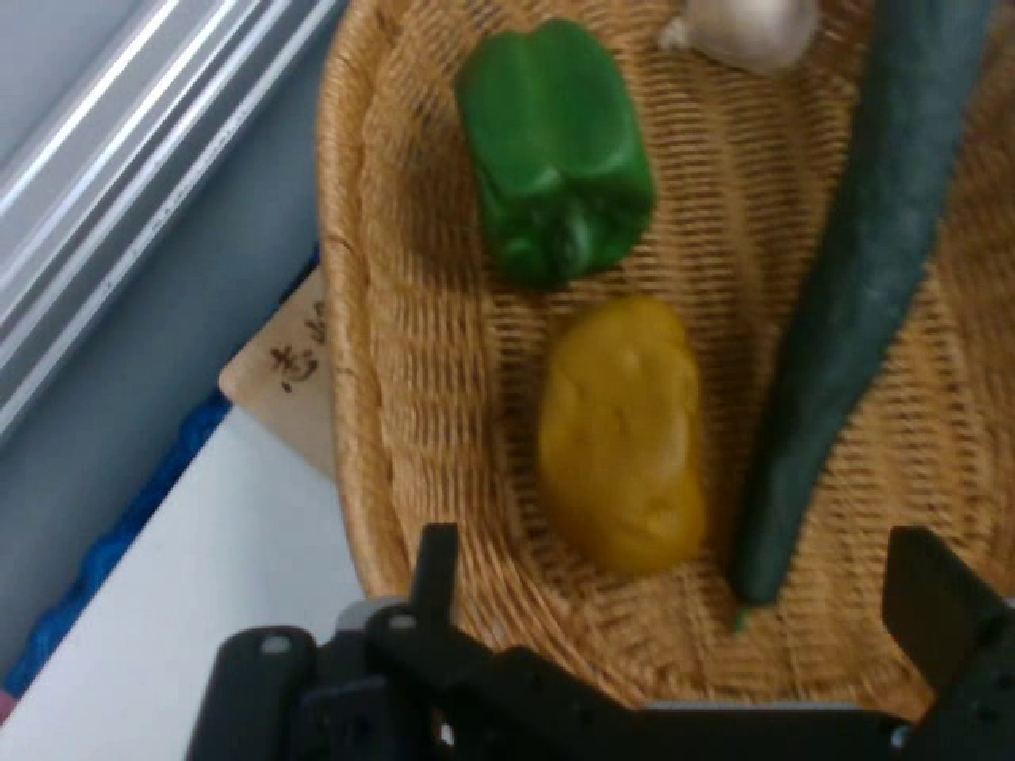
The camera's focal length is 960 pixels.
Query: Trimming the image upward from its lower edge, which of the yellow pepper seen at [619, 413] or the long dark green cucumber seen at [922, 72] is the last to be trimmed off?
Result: the long dark green cucumber
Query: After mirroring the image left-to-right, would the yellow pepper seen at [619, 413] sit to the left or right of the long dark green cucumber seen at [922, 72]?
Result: right
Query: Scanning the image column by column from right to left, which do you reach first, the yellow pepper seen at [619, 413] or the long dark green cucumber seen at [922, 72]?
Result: the long dark green cucumber
